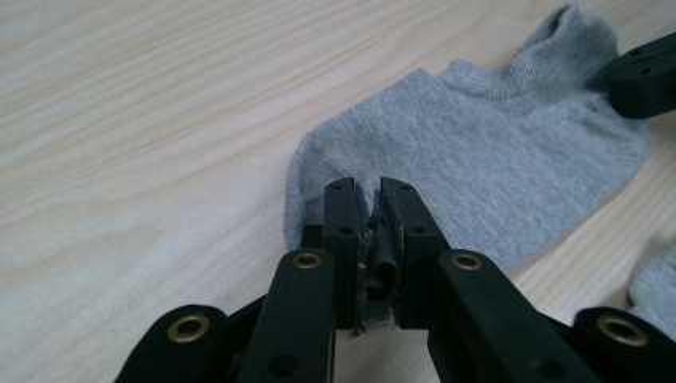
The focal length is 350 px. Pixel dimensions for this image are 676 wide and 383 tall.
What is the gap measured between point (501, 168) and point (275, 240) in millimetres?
78

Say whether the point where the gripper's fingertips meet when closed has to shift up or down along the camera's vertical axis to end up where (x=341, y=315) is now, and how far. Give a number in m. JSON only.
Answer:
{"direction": "down", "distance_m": 0.019}

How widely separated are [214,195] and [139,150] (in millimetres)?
35

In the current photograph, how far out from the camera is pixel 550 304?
0.108 metres

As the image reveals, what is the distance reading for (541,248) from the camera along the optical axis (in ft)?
0.354

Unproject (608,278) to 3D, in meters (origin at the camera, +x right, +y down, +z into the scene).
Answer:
(0.089, 0.029, 0.114)

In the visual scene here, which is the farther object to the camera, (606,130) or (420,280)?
(606,130)

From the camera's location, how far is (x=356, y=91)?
5.82 inches

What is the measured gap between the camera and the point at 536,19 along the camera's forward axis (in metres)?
0.182

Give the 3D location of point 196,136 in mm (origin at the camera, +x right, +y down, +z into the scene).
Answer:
(-54, -21, 131)

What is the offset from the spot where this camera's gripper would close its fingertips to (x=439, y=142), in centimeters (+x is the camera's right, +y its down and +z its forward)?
(2.5, -2.4, 0.4)

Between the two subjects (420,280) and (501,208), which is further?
(501,208)

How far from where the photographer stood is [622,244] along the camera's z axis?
4.72 inches

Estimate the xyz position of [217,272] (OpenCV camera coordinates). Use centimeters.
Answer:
(-3.7, 2.5, 10.7)

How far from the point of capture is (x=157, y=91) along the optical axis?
0.461 ft

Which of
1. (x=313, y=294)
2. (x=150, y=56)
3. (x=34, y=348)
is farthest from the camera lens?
(x=150, y=56)

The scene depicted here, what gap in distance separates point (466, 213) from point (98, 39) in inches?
6.74

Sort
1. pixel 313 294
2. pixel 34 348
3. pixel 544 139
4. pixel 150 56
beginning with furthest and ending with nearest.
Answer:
pixel 150 56 > pixel 544 139 > pixel 34 348 > pixel 313 294

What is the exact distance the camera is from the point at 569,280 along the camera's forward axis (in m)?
0.113

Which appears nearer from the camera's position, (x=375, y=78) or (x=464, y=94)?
(x=464, y=94)

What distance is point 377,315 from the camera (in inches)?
3.74

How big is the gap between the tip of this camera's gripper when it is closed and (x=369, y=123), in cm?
3.0

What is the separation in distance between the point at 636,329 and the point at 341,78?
0.128 meters

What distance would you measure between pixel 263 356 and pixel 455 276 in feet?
0.117

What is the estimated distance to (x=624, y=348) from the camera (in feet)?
0.167

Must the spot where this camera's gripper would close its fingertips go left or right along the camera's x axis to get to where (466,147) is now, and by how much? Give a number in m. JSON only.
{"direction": "right", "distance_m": 0.034}

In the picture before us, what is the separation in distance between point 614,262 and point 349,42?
5.43 inches
